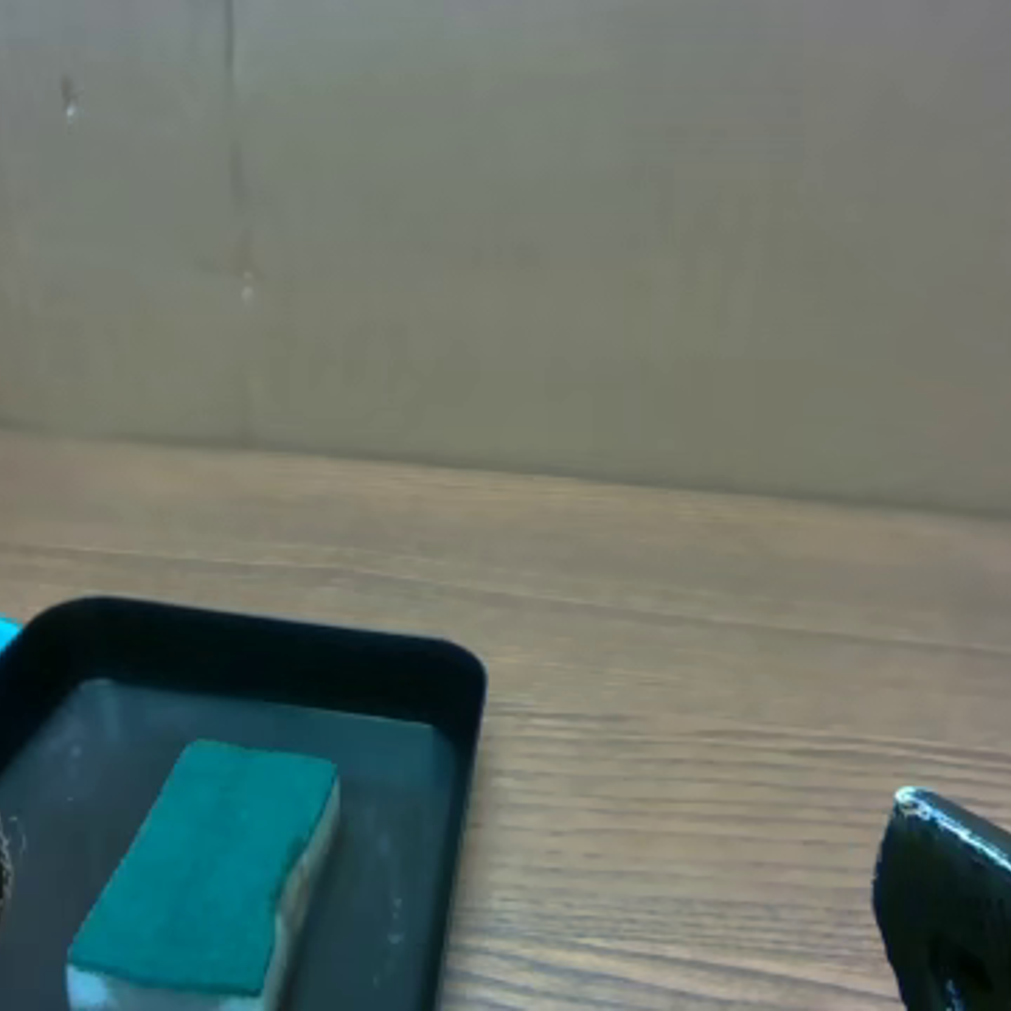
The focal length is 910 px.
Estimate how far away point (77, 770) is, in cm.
35.0
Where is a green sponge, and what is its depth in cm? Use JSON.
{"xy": [192, 928], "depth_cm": 25.5}
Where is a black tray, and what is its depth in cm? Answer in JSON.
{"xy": [122, 678], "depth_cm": 39.4}
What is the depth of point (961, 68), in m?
0.47
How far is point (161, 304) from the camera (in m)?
0.59
